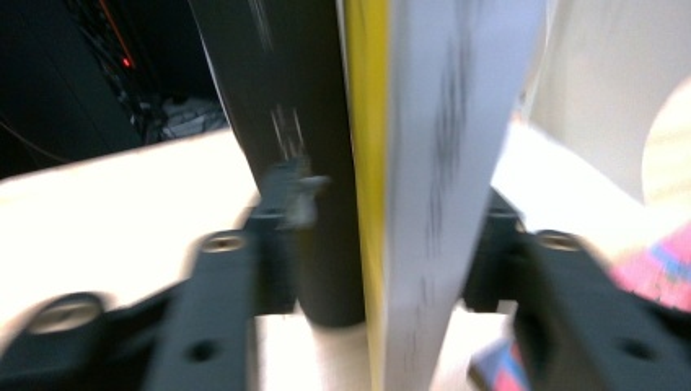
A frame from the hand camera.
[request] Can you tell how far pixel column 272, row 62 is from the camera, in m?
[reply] Around 0.105 m
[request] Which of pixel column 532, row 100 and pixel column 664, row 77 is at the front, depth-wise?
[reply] Pixel column 664, row 77
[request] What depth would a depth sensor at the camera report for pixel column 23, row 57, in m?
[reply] Around 1.069 m
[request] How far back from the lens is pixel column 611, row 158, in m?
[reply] Around 0.256 m
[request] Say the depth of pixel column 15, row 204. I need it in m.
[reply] Around 0.319 m
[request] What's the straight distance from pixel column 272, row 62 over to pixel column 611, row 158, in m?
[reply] Around 0.265 m
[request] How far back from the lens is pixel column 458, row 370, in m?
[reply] Around 0.177 m
